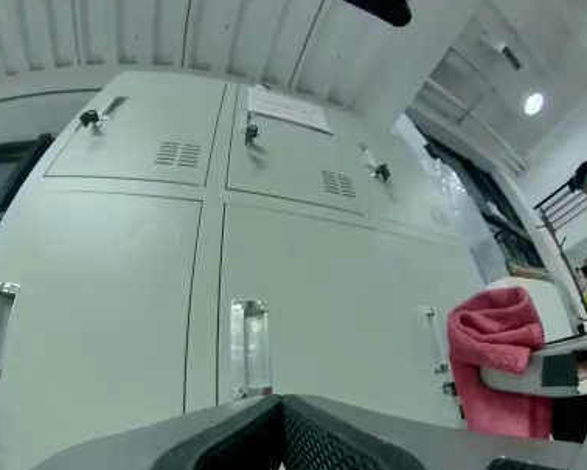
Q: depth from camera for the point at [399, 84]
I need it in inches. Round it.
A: 53
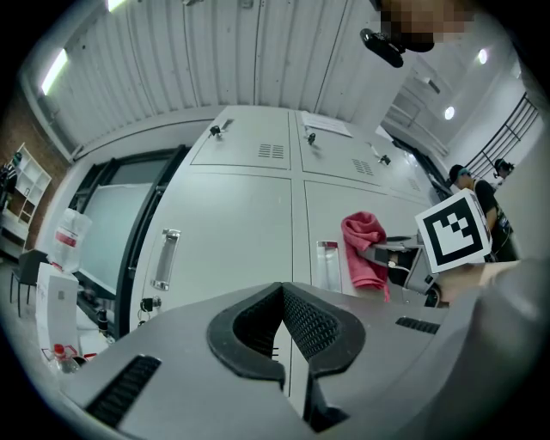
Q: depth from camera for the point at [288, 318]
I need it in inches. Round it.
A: 4
